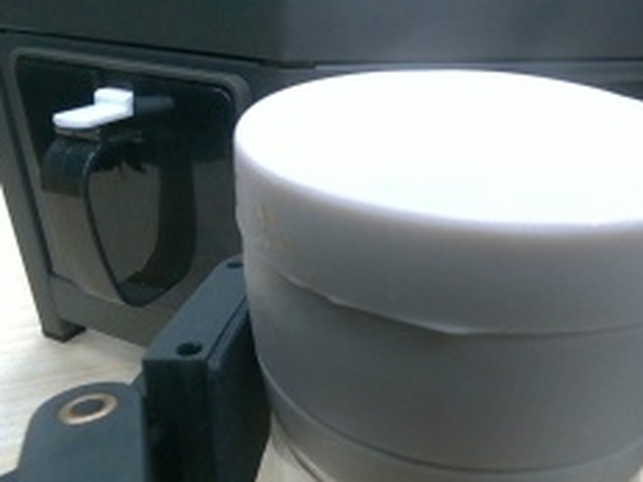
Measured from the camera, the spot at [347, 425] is 66 millimeters away.
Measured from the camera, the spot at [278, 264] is 64 millimeters away.
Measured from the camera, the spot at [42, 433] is 66 millimeters away.
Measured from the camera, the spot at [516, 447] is 61 millimeters away.
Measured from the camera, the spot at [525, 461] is 61 millimeters away.
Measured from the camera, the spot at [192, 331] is 79 millimeters away.
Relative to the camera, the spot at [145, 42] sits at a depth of 181 millimeters.
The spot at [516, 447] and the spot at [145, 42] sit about 160 millimeters from each other.
